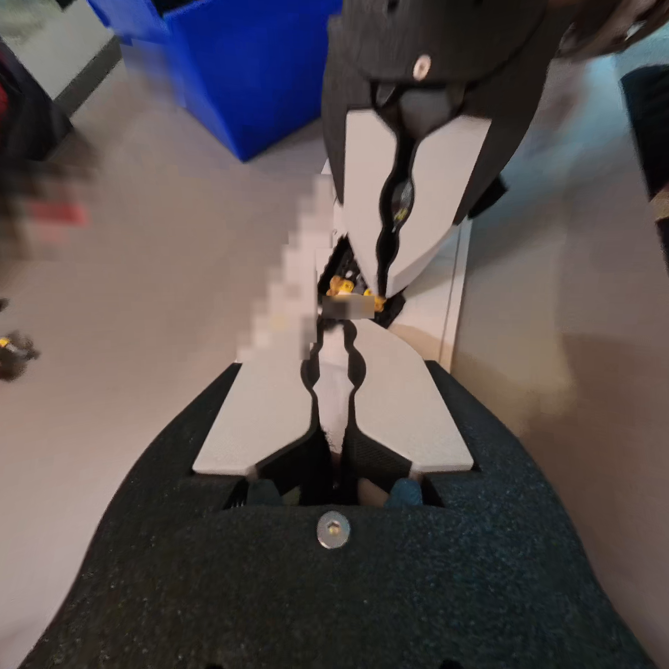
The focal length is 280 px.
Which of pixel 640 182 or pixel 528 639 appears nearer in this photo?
pixel 528 639

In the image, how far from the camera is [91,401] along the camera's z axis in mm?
183

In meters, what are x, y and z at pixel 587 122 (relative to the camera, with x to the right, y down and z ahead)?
(0.215, -0.180, 0.239)

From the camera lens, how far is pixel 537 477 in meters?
0.061

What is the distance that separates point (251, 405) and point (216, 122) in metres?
0.264

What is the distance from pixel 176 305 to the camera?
0.207 metres

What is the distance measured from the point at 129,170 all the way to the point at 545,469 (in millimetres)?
407

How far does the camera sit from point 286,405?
7.9 cm

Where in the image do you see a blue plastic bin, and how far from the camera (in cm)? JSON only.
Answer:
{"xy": [231, 72], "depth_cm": 20.4}

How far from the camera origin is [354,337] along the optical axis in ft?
0.355

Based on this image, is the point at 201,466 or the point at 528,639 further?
the point at 201,466

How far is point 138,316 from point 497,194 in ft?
0.807

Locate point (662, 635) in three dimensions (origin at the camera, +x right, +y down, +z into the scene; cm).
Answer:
(13.6, 12.5, 11.6)

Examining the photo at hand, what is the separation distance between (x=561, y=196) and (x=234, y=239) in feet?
0.831

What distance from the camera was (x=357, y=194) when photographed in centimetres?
14.6

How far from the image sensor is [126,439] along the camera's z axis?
17.1 cm

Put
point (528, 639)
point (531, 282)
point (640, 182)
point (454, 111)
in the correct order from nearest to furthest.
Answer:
point (528, 639)
point (454, 111)
point (531, 282)
point (640, 182)

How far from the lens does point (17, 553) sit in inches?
5.95
